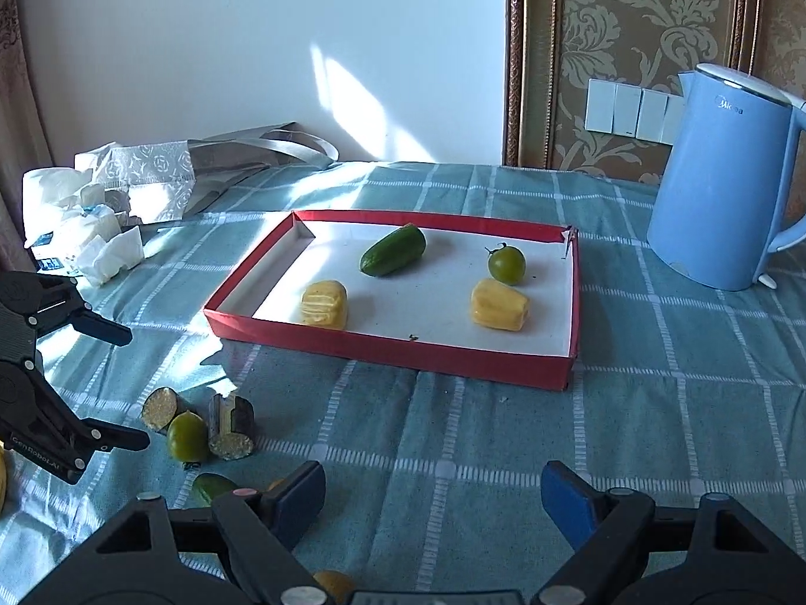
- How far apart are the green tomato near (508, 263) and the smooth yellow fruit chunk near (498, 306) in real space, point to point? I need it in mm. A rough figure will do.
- 59 mm
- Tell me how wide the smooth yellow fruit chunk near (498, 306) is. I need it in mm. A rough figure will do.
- 48 mm
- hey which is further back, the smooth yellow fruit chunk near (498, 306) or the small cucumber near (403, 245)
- the small cucumber
